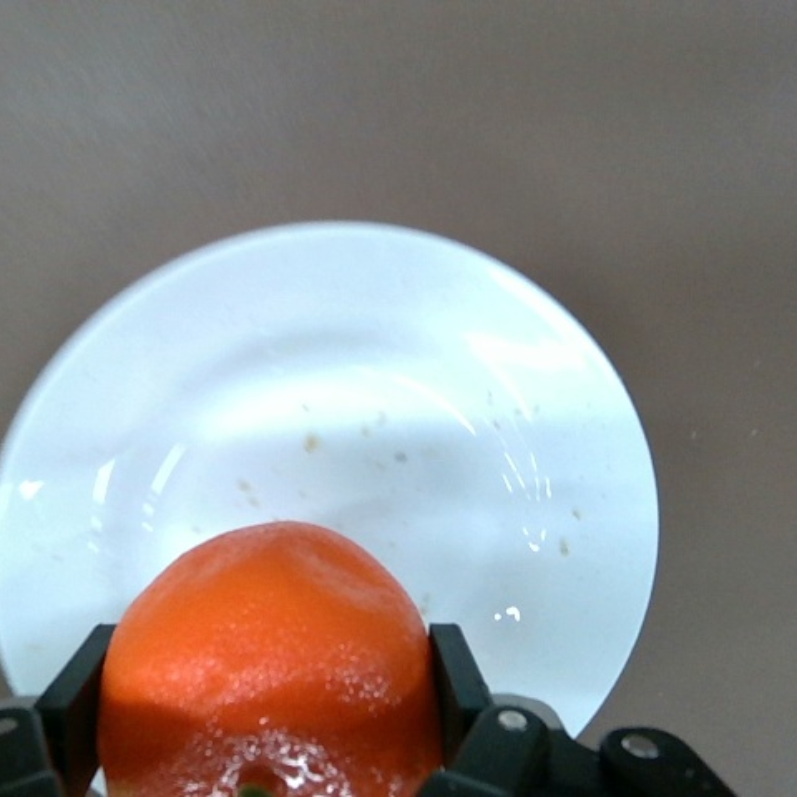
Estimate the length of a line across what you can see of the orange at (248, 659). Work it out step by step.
Physical size ≈ 6.9 cm
Edge pixels: (107, 659), (430, 659)
Size in the image = 430 - 107 = 323 px
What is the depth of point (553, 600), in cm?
23.4
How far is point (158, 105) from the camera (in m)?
0.215
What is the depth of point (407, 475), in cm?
24.1
